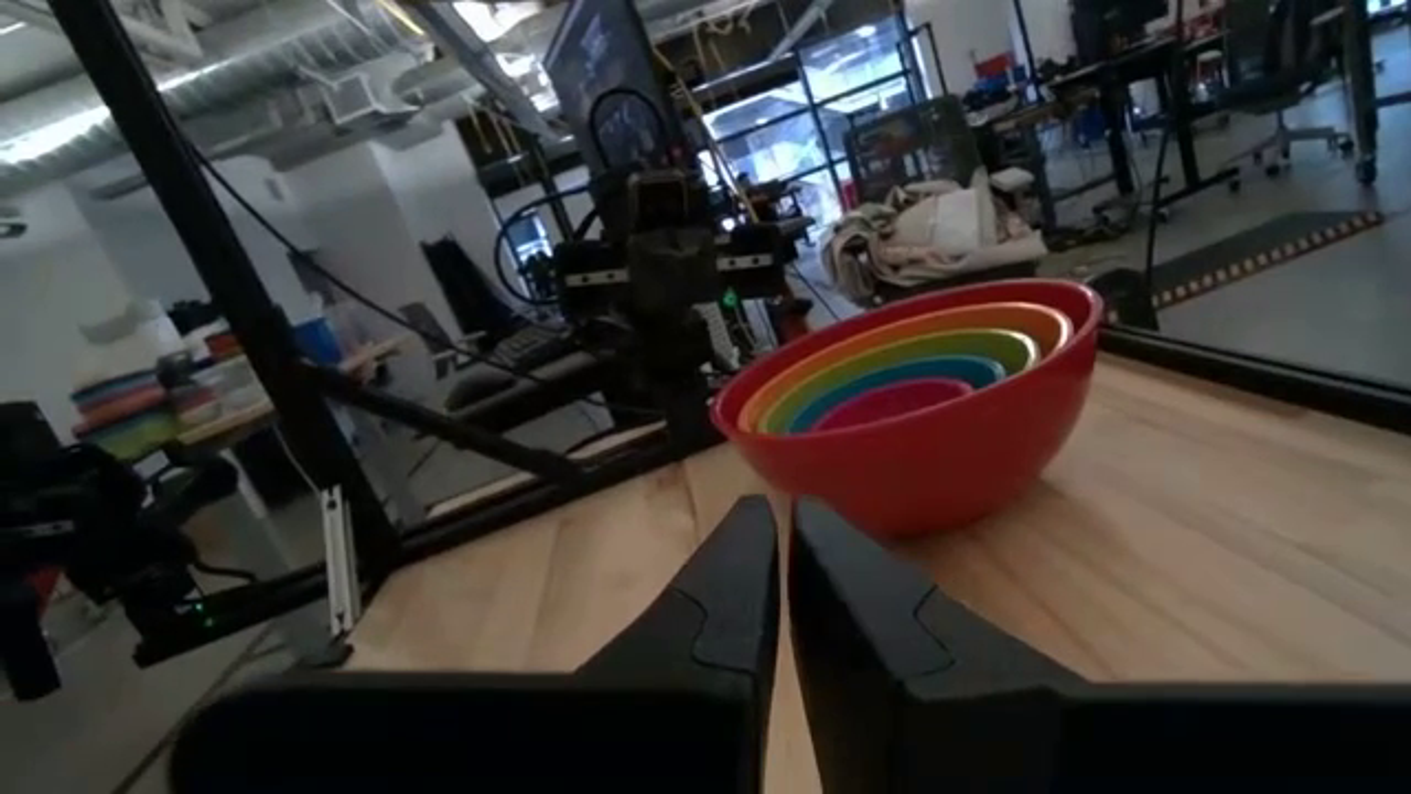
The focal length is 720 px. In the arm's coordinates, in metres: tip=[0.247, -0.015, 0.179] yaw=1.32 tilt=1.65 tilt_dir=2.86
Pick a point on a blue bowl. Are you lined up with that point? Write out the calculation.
Blue bowl: pixel (962, 365)
Going straight down, the gripper lands: below the picture
Offset right in the picture ≈ 0.136 m
Offset up in the picture ≈ 0.397 m
Picture right, in the arm's axes = (cos(yaw), sin(yaw)) = (cos(1.32), sin(1.32)) = (0.248, 0.969)
Picture up, in the arm's axes = (-sin(yaw), cos(yaw)) = (-0.969, 0.248)
Move = offset right × picture right + offset up × picture up = 0.136 × (0.248, 0.969) + 0.397 × (-0.969, 0.248) = (-0.351, 0.230) m
Target = tip + move = (0.247, -0.015) + (-0.351, 0.230) = (-0.104, 0.215) m
Distance to move = √((-0.351)² + 0.230²) = 0.420 m
Lined up (within 0.02 m)? 0.420 ≥ 0.02, so no
